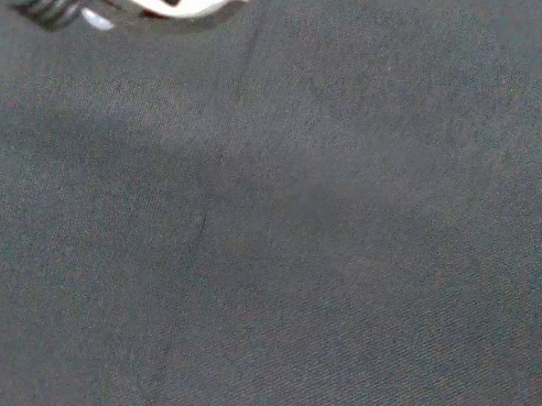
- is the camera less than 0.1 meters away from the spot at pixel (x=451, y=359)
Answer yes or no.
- no
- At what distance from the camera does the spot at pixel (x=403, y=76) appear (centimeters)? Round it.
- Looks like 22 centimeters.
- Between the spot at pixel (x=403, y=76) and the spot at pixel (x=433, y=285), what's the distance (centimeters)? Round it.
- About 7 centimeters apart.
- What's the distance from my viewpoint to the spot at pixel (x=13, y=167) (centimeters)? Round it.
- Its depth is about 19 centimeters.
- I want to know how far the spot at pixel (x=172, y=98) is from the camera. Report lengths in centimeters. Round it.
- Roughly 20 centimeters from the viewpoint.
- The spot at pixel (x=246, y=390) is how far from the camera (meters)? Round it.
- Depth: 0.17 meters.
